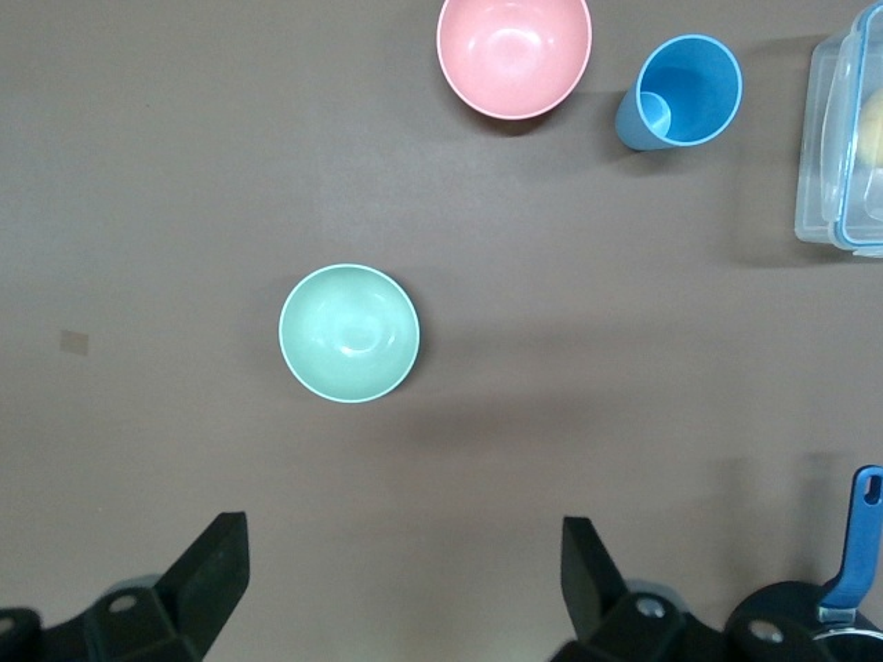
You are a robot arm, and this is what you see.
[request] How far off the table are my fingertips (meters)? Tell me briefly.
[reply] The fingertips are 0.403 metres off the table.
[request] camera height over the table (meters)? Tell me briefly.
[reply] The camera is 0.554 metres above the table.
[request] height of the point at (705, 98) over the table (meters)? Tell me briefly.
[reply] Measured up from the table, the point at (705, 98) is at 0.066 metres.
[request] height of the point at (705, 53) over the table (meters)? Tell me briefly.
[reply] The point at (705, 53) is 0.094 metres above the table.
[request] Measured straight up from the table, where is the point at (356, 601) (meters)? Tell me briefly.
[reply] Relative to the table, the height of the point at (356, 601) is 0.000 metres.
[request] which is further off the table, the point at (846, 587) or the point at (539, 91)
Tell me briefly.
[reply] Of the point at (846, 587) and the point at (539, 91), the point at (846, 587) is higher.
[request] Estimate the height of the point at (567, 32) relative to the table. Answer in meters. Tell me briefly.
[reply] Measured up from the table, the point at (567, 32) is at 0.034 metres.
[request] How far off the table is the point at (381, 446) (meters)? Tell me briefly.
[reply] Relative to the table, the height of the point at (381, 446) is 0.000 metres.
